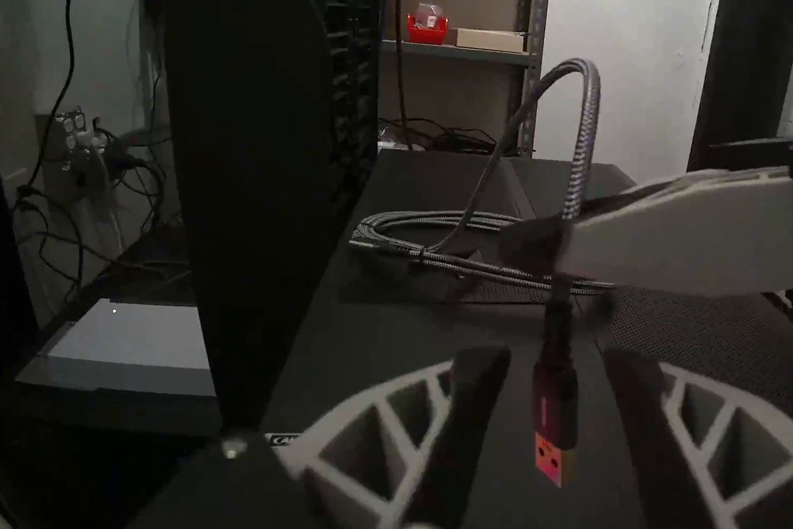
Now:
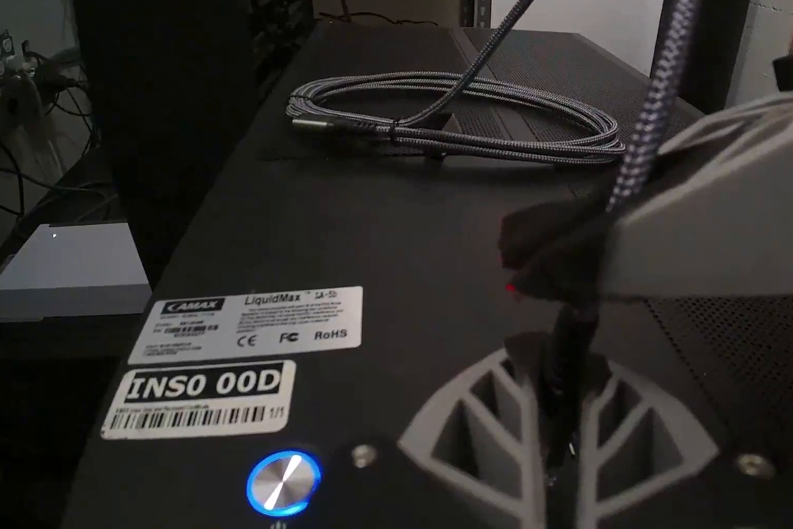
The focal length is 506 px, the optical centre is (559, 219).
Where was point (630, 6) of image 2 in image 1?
[666, 120]
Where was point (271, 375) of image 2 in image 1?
hidden
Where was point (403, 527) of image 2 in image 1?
on the gripper
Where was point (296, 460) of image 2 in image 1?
out of view
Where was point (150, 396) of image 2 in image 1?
hidden
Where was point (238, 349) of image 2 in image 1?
hidden
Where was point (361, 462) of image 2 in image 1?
on the gripper
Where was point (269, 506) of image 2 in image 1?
out of view
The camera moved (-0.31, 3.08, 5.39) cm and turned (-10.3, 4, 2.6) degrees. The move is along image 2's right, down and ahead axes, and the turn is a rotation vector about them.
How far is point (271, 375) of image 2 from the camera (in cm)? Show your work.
Same point in image 1: hidden, so can't triangulate
Depth by eye ≈ 13.7 cm
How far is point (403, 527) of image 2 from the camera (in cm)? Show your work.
Same point in image 1: it moves with the camera, so can't triangulate
Depth by eye ≈ 6.3 cm
